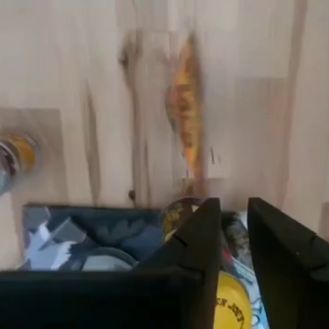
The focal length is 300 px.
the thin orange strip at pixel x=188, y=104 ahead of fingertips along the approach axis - 137 mm
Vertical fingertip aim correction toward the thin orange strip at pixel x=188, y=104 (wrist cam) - up
